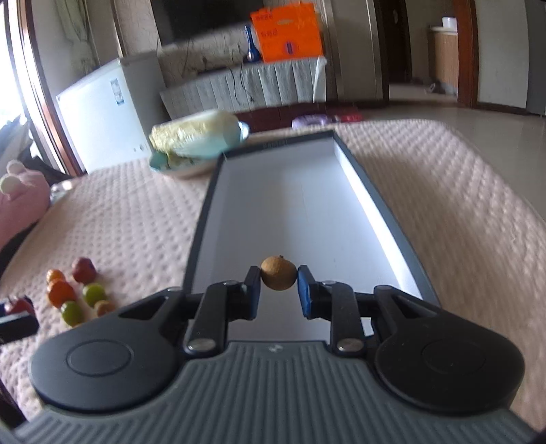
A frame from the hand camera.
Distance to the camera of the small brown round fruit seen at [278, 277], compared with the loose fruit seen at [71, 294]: closer.
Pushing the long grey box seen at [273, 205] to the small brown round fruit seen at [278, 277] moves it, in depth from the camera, closer
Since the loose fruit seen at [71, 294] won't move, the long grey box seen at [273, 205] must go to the left in the image to meet it.
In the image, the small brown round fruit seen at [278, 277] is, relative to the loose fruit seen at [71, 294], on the right.
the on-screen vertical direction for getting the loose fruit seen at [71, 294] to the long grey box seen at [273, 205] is up
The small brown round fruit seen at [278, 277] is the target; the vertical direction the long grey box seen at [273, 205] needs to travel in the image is down.
